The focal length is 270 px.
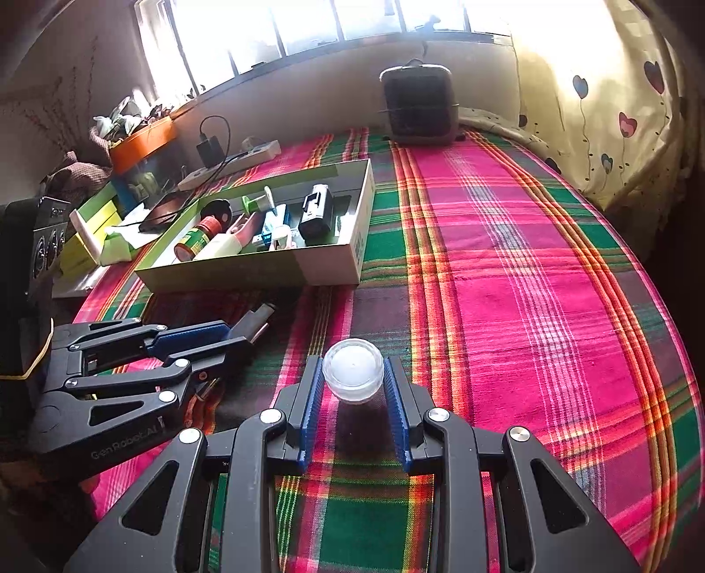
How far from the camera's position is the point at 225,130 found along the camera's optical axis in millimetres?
568

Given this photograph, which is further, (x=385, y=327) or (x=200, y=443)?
(x=385, y=327)

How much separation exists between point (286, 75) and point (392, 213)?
0.522m

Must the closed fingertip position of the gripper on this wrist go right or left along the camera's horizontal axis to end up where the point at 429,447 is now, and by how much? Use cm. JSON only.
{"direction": "right", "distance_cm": 2.2}

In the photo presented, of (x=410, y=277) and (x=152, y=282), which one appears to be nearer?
(x=410, y=277)

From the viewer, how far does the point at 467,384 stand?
12.3 centimetres

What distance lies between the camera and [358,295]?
7.10 inches

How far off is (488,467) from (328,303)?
0.460 feet

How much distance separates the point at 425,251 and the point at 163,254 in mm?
286

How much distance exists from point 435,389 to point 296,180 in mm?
258

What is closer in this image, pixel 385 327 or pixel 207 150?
pixel 385 327

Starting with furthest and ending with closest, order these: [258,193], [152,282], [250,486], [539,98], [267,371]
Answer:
[539,98]
[258,193]
[152,282]
[267,371]
[250,486]

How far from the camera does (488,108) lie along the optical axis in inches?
16.89

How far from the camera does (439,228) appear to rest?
21.1cm

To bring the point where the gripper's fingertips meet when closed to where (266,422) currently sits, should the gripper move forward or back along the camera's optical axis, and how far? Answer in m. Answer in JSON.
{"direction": "back", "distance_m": 0.055}

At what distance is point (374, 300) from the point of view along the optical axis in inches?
6.87

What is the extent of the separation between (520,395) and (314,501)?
0.369 feet

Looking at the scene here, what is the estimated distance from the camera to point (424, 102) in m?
0.313

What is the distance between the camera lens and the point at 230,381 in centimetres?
15.4

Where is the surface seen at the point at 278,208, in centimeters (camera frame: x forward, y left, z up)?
(26.0, 7.4, 8.9)

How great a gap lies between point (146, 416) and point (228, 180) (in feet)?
1.670

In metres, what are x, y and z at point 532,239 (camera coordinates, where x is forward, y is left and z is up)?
(0.180, -0.147, 0.045)

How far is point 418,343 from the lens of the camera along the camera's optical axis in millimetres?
147

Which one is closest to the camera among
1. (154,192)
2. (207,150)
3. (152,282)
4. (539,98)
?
(152,282)

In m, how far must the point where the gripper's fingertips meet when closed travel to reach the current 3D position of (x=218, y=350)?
0.074

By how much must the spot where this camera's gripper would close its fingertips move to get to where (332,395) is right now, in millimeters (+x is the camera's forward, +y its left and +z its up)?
(7, 11, -16)

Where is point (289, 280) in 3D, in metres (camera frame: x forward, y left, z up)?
(0.193, 0.044, 0.011)
